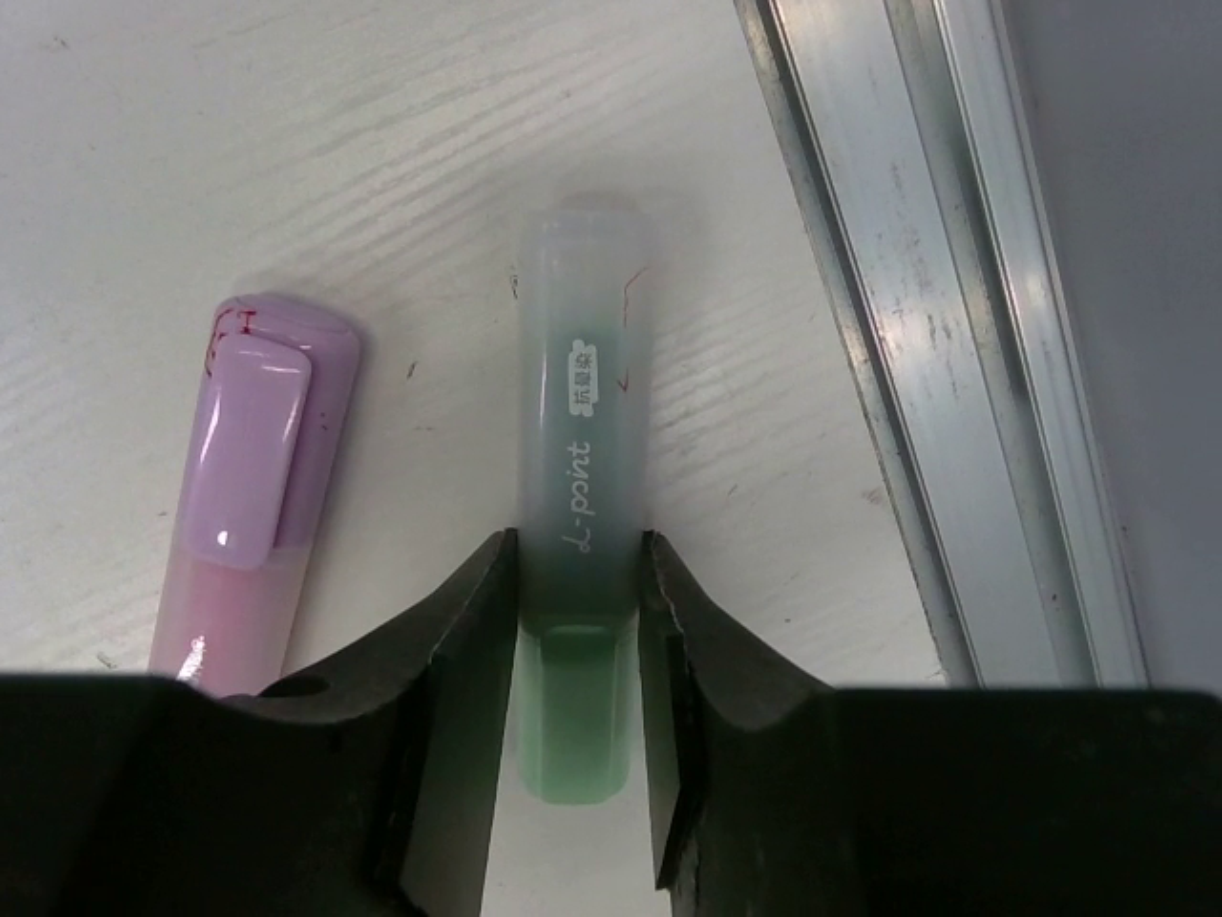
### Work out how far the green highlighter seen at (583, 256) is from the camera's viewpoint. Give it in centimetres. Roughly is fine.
About 13 cm.

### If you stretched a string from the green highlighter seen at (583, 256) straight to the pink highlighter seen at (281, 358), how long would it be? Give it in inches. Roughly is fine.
It comes to 2 in.

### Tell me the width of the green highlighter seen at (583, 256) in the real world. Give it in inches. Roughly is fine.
Looks like 1 in.

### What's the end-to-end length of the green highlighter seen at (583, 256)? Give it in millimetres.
About 114 mm.

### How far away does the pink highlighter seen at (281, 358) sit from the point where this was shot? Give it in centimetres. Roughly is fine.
About 12 cm from the camera.

